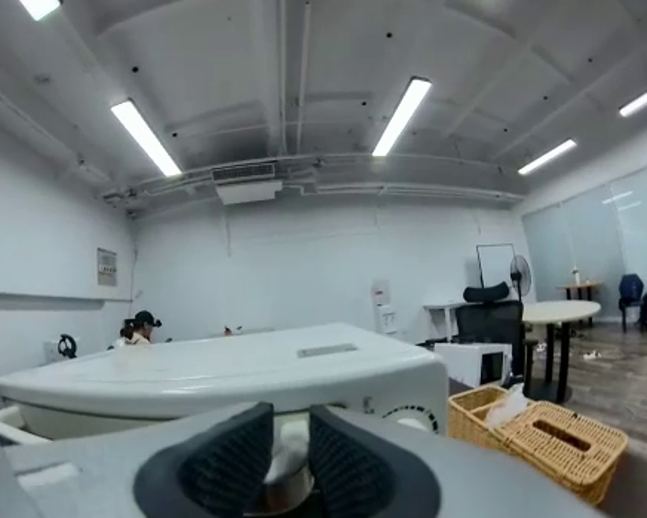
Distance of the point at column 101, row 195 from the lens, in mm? Estimated at 2408 mm.
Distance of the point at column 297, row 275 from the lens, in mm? Estimated at 3637 mm.
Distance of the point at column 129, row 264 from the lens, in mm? Estimated at 3029 mm.
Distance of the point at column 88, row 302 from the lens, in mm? Estimated at 2000 mm.
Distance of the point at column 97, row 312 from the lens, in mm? Estimated at 2130 mm.
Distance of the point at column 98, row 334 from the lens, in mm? Estimated at 2066 mm.
